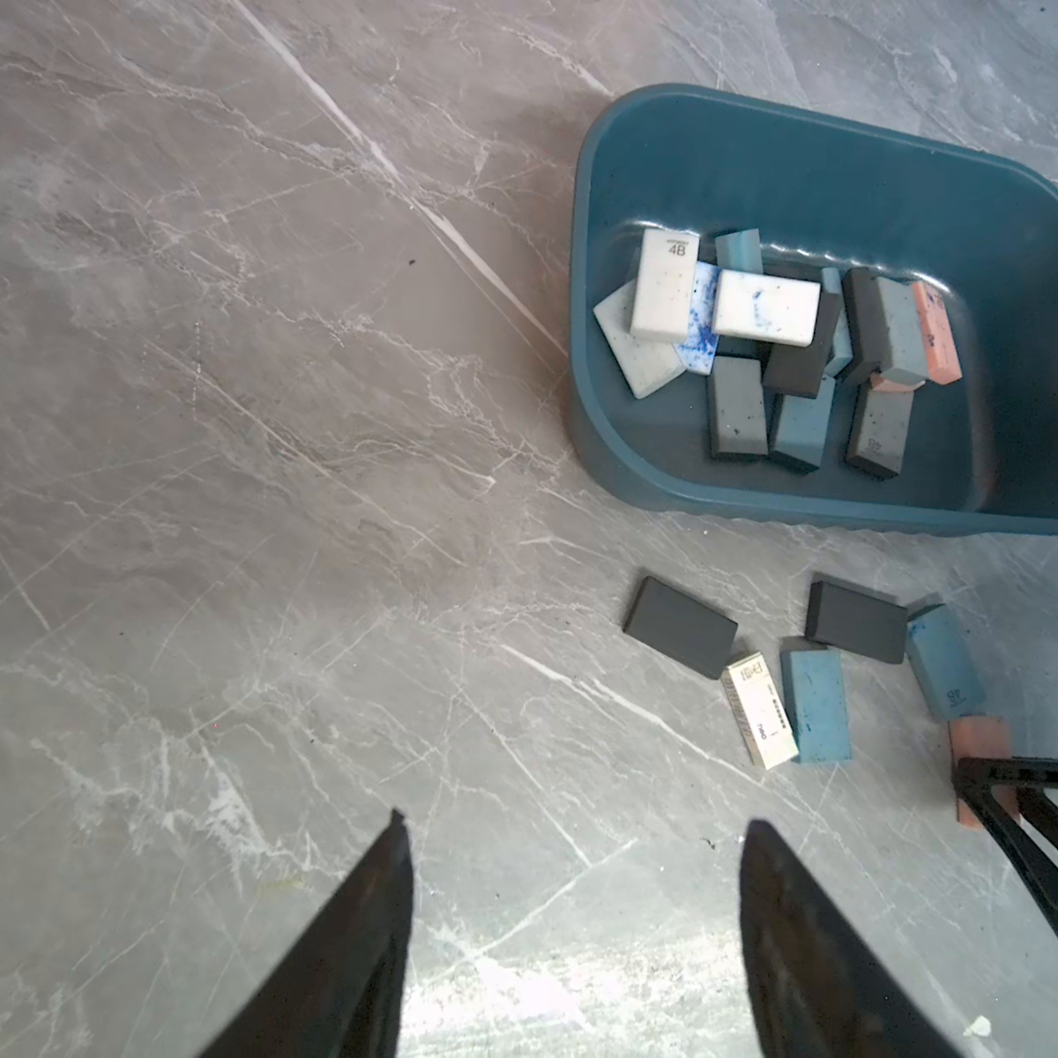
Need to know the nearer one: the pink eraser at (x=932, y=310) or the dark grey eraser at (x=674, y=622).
The dark grey eraser

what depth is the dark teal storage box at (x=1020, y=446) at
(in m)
0.293m

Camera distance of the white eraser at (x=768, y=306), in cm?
26.2cm

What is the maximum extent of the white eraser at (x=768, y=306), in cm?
4.5cm

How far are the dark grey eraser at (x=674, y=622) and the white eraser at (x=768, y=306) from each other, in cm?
13.7cm

